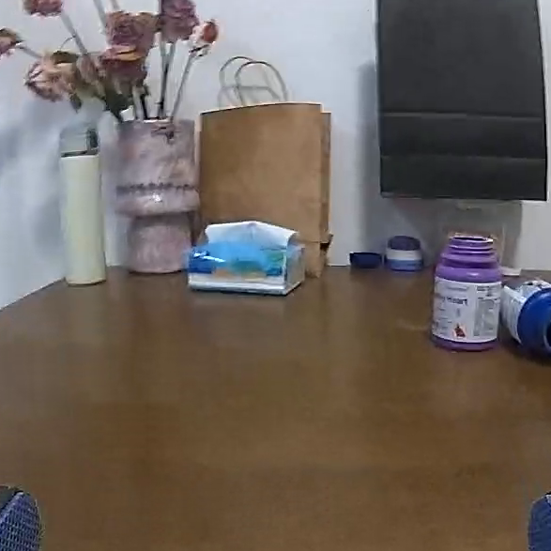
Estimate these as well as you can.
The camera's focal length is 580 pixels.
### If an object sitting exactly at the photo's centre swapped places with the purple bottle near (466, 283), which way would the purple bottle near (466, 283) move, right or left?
left

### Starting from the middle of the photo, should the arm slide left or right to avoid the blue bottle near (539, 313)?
left

